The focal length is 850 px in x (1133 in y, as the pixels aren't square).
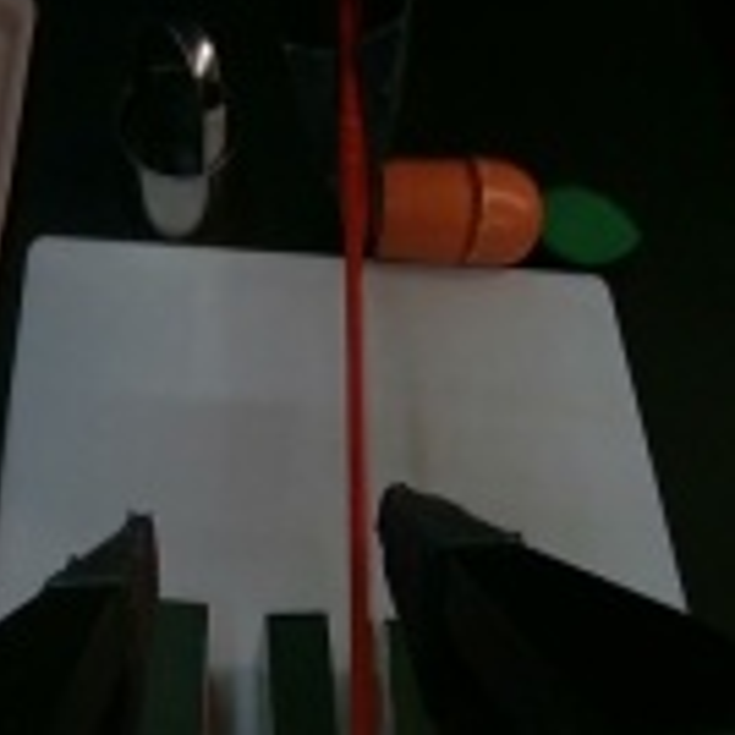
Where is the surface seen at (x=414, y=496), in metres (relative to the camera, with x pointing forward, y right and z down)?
(0.135, 0.007, 0.015)

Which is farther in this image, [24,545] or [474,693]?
[24,545]

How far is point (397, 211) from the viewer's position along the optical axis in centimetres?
32.5

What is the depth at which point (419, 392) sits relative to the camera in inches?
12.40

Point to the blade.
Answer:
(359, 353)

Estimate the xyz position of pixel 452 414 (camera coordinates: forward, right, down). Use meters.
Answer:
(0.313, 0.030, 0.013)

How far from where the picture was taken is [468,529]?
0.401 feet

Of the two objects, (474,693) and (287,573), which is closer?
(474,693)

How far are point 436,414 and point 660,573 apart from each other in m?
0.086

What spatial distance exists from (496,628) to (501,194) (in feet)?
0.807

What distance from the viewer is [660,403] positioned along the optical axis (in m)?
0.340

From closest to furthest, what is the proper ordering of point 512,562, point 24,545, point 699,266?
1. point 512,562
2. point 24,545
3. point 699,266

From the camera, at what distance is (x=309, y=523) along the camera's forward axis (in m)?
0.282

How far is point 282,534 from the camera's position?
0.913 feet

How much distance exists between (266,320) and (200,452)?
0.049m

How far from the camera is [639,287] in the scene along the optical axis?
1.201 feet

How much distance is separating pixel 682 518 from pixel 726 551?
0.054ft

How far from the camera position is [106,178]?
335 millimetres
